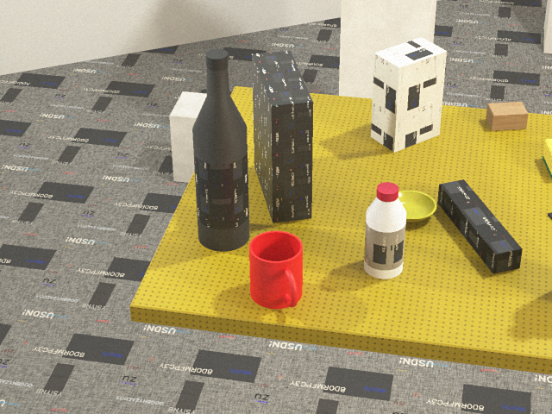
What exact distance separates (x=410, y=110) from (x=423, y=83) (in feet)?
0.163

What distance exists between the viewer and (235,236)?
1676mm

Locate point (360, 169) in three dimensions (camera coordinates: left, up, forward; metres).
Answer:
(-0.136, 0.060, 1.865)

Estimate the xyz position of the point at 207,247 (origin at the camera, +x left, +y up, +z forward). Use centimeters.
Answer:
(10.0, -6.0, 169.1)

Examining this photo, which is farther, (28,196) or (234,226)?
(28,196)

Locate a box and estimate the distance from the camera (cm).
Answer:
(283, 135), 166.0 cm

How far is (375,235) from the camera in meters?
1.592

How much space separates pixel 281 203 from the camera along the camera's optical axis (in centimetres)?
172.5

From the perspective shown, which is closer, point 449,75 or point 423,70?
point 423,70

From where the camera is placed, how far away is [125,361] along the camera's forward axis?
2.857 metres

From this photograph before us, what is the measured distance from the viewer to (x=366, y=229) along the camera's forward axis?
160.4cm

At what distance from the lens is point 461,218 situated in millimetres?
1708

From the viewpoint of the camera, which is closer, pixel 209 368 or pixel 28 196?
pixel 209 368

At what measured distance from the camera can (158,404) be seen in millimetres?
2735

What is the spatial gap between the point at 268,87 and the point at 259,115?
0.092 m

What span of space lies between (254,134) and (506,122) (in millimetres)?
442

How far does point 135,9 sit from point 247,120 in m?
2.271

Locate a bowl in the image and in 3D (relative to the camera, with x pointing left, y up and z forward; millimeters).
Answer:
(417, 204), at (-216, 3, 1773)

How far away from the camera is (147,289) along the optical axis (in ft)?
5.293
